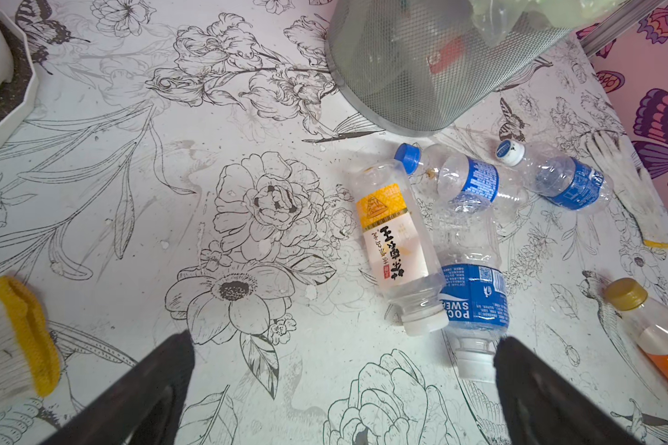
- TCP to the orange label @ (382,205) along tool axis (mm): 193
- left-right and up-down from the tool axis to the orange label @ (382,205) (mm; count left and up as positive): -36, -69
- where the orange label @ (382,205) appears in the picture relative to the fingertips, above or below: above
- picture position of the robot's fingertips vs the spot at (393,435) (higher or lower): higher
